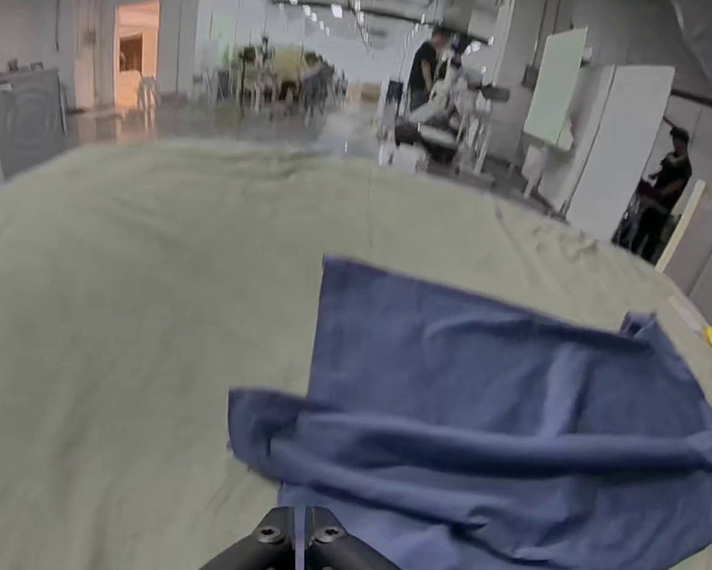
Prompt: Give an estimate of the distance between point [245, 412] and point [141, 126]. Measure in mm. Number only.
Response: 4996

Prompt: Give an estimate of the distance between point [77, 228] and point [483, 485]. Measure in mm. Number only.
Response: 518

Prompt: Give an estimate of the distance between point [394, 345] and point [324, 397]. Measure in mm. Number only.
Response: 86

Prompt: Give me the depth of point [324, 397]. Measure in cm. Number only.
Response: 22.4

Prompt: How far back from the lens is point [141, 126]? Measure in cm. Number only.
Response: 376.7

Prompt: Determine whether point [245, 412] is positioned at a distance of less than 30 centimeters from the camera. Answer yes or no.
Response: Yes.

